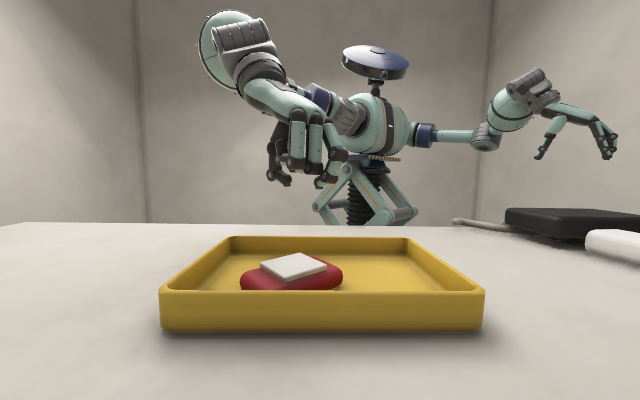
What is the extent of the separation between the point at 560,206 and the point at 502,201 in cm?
46.0

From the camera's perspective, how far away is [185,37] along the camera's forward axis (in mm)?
2041

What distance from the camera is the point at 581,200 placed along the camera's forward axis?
138.4 cm

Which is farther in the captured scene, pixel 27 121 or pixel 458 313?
pixel 27 121

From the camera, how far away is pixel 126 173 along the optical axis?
195.8 cm

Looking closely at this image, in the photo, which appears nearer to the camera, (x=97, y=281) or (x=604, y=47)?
(x=97, y=281)

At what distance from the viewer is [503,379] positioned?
0.649 feet

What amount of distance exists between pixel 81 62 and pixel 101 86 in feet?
0.563

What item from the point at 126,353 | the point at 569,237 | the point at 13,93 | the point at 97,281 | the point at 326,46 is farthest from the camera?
the point at 326,46

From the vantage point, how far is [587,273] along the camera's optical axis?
419 millimetres

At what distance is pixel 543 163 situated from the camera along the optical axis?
1.616m

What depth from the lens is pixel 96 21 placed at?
1.670m

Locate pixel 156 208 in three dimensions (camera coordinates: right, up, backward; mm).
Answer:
(-1459, -76, -2192)

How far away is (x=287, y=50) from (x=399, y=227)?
195.8 cm

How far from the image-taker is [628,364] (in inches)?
8.51

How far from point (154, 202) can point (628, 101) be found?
3.163 metres

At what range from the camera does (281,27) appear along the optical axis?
205.3 centimetres

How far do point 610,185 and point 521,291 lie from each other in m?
1.508

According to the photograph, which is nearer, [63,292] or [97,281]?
[63,292]

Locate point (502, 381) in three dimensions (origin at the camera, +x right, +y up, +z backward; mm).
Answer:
(146, -145, -196)

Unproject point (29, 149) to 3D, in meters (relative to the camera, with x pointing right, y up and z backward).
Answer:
(-1.521, 0.264, -1.286)

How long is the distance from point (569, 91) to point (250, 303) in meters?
2.106

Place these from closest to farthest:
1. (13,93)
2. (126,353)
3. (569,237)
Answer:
(126,353)
(569,237)
(13,93)
